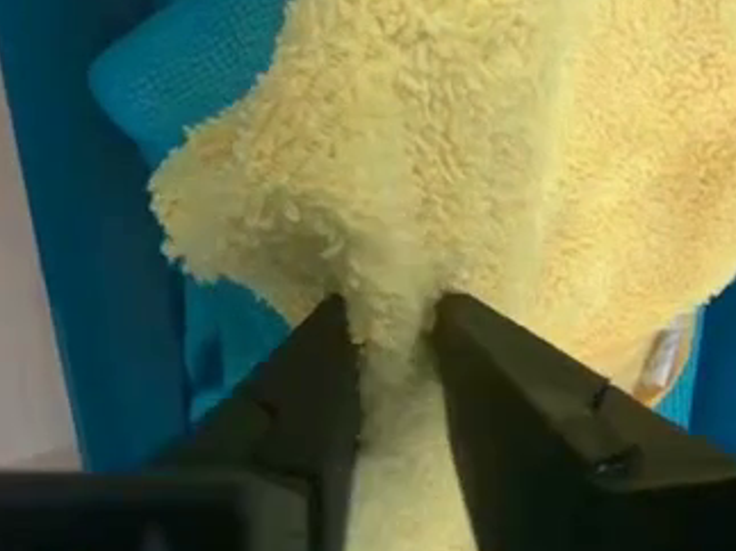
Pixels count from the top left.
- Swinging the camera left or right: which one points it more at the yellow towel at (552, 76)?
A) left
B) right
- B) right
- Would the yellow towel at (552, 76) be cut away before the middle if you cropped the photo bit by bit from its right side?
A) no
B) yes
- B) yes
